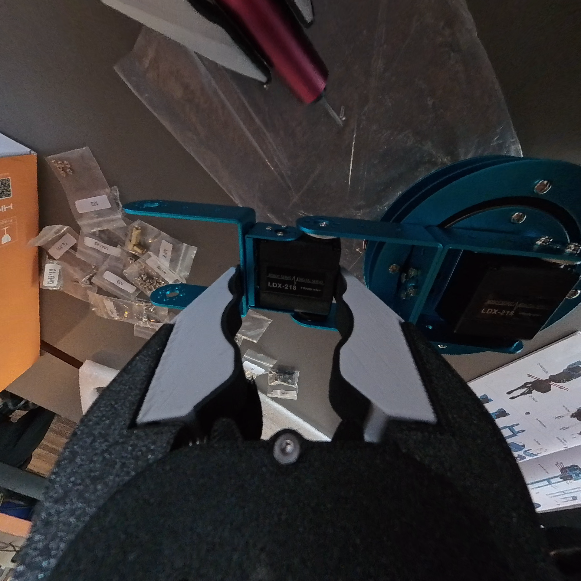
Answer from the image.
Based on this photo, what's the distance between the point at column 126, row 109 and the black servo located at column 295, row 279, in centimetres? Answer in JSON.
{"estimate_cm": 17.6}

Quick one: depth of the point at column 263, row 175, in centimetres? Answer in JSON.
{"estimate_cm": 18.7}

Looking at this photo, is the point at column 126, row 109 or the black servo located at column 295, row 279 farther from where the picture was taken? Answer in JSON.
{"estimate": "point at column 126, row 109"}

Distance of the point at column 574, row 53 relative to the point at column 44, row 181, in centimetres? Answer in JSON.
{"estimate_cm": 37.6}

For this image, determine the depth of the point at column 44, row 181. I need it in centimetres. Answer in JSON.
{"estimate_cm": 20.3}

What's the distance from my viewpoint to the point at column 400, row 418, in centimetres? Answer in JSON.
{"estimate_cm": 6.2}

